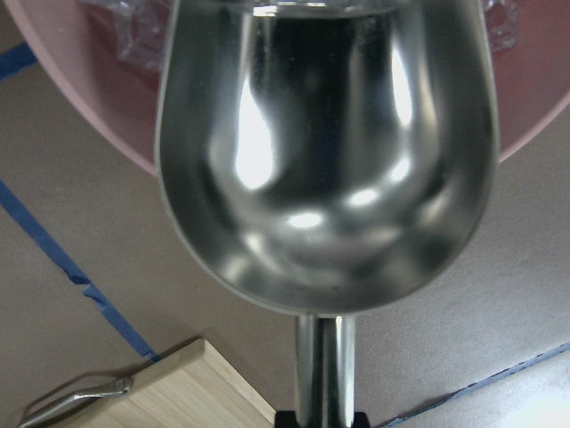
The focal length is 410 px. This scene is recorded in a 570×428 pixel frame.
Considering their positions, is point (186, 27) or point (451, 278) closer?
point (186, 27)

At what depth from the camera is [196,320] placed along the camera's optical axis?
29.3cm

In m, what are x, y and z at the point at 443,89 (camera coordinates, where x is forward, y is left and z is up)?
(0.130, -0.050, 0.039)

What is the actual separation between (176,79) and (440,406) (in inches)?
15.45

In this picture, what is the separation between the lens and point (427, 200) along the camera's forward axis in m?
0.128

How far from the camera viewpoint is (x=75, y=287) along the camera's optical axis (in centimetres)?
26.4

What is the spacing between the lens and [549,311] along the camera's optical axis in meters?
0.352

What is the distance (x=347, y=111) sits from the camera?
0.130 m

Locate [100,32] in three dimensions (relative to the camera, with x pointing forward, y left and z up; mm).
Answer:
(142, 64, 62)

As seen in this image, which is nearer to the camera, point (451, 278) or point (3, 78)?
point (3, 78)

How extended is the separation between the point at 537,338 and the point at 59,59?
41.3 cm

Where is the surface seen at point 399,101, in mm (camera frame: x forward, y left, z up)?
(131, -36, 35)

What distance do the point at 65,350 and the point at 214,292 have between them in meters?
0.112

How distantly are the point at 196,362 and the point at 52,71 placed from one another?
226mm

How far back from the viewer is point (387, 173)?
12.9cm

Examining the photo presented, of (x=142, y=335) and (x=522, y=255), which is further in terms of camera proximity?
(x=522, y=255)

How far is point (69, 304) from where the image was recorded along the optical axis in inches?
10.61

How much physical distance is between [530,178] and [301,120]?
0.731 ft

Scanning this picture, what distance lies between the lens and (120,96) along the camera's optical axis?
142 mm

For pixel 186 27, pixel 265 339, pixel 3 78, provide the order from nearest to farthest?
pixel 186 27, pixel 3 78, pixel 265 339

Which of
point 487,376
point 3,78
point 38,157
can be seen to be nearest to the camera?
point 3,78

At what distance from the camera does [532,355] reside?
1.237 feet

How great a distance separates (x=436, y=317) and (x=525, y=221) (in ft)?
0.329
